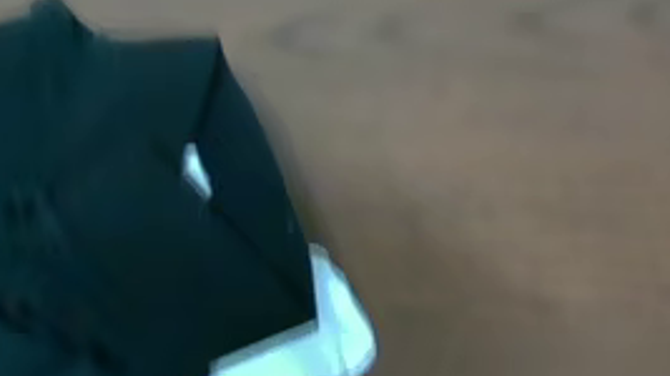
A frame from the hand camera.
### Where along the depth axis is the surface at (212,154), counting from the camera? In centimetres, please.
~40.7 centimetres.

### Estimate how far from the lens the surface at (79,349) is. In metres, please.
~0.349 metres.

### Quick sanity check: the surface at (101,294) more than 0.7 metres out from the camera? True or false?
False.

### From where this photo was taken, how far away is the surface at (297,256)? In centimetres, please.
~39.0 centimetres.

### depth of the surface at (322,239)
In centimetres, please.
~54.4 centimetres.

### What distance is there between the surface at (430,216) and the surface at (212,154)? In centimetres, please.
~19.3 centimetres.

